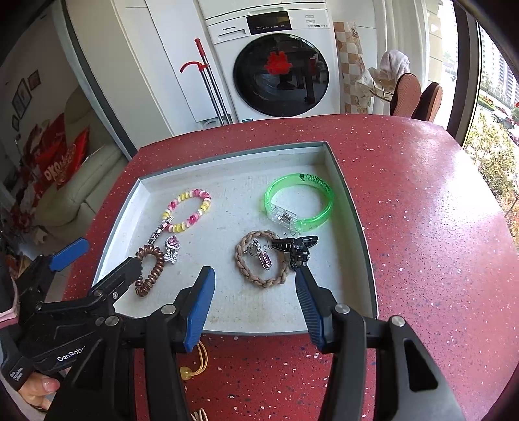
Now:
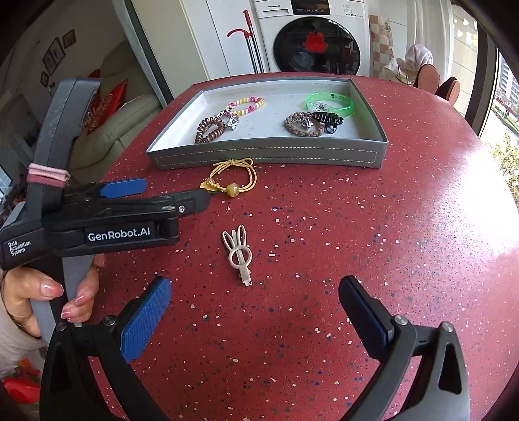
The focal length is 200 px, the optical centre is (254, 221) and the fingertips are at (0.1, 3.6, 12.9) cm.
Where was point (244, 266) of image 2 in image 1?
out of view
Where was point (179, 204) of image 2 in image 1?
out of view
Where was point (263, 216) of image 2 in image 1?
[221, 403]
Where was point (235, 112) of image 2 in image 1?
[175, 227]
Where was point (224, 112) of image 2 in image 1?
[164, 224]
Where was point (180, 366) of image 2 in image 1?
out of view
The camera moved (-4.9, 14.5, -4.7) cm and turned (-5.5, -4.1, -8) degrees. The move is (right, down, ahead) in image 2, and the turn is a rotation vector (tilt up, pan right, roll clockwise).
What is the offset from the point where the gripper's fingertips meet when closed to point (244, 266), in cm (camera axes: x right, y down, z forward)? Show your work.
Same point in image 1: out of view, so can't triangulate
Depth: about 14.7 cm
Right of the camera = (x - centre x) * depth / focal length = (244 - 254) * 14.7 / 200 = -0.7 cm
Down from the camera = (y - centre y) * depth / focal length = (266 - 221) * 14.7 / 200 = 3.3 cm
Offset = (right, down, depth) - fingertips = (-0.7, 3.3, 14.7) - (0.1, 3.6, 12.9) = (-0.8, -0.3, 1.8) cm
Between the fingers? no
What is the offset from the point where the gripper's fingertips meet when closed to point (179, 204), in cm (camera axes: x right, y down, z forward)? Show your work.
Same point in image 1: out of view, so can't triangulate
Depth: about 12.8 cm
Right of the camera: about -5.0 cm
Down from the camera: about -1.1 cm
Offset = (right, down, depth) - fingertips = (-5.0, -1.1, 12.8) - (0.1, 3.6, 12.9) = (-5.1, -4.7, -0.1) cm
Between the fingers? no
